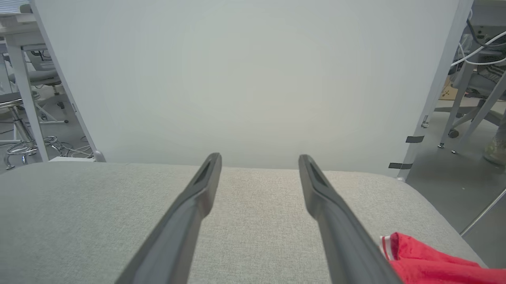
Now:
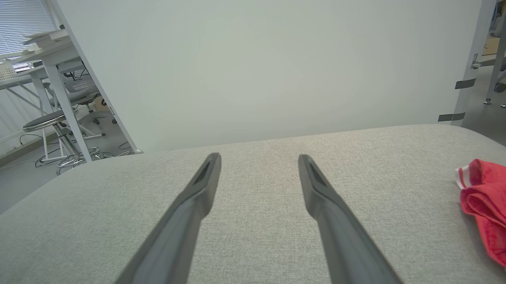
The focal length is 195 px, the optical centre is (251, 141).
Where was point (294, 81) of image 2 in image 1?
[264, 111]
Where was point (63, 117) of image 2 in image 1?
[20, 101]
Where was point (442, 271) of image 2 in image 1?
out of view
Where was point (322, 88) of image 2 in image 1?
[289, 122]
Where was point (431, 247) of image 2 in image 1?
out of view
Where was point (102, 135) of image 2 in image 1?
[64, 121]
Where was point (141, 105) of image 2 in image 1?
[106, 107]
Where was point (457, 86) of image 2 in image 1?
[407, 140]
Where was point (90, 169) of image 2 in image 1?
[36, 174]
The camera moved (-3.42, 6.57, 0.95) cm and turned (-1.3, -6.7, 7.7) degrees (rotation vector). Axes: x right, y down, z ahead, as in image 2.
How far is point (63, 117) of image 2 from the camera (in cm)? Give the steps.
Match in image 1: (20, 101)
Lens distortion: too large to triangulate
Estimated depth ~ 119.7 cm
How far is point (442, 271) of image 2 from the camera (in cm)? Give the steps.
Match in image 1: out of view, so can't triangulate
Estimated depth ~ 16.4 cm
